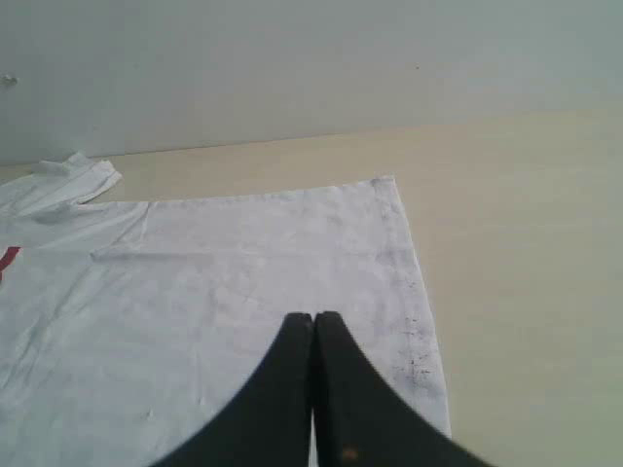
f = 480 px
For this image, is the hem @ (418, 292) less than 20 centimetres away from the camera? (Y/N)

N

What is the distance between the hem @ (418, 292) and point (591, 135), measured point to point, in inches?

That's roughly 13.6 inches.

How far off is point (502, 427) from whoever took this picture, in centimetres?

I'd estimate 28.3 centimetres.

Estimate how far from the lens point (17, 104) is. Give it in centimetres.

Depth: 66.5 centimetres.

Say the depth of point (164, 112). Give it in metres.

Depth: 0.665 metres.

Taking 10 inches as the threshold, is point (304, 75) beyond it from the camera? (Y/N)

Y

